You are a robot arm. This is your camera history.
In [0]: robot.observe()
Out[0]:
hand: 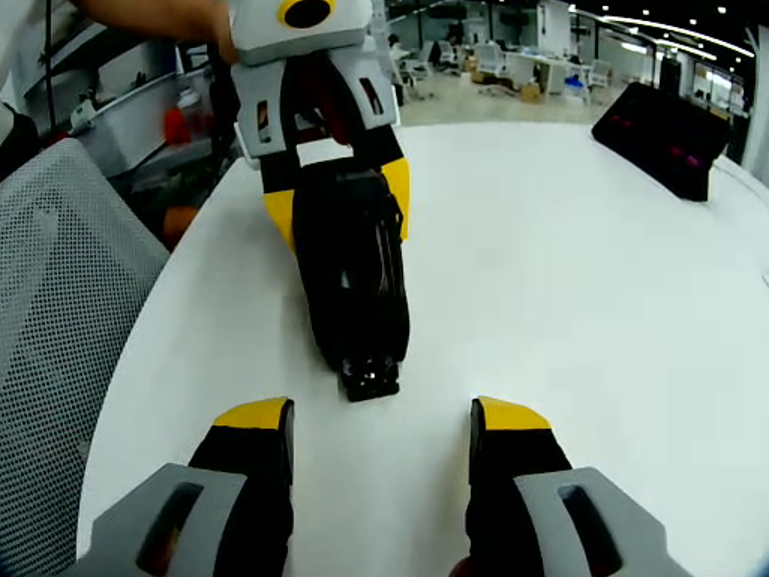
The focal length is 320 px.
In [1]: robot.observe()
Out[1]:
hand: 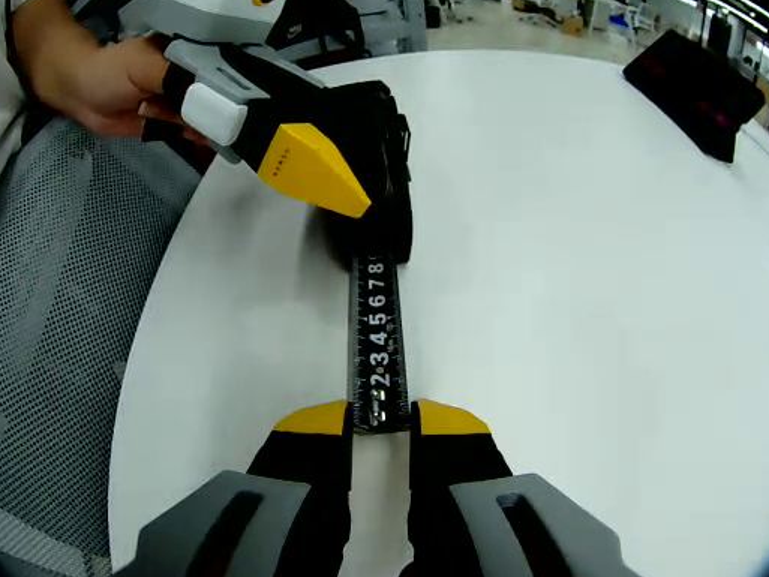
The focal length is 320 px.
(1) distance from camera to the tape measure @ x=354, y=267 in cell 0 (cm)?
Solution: 12.9 centimetres
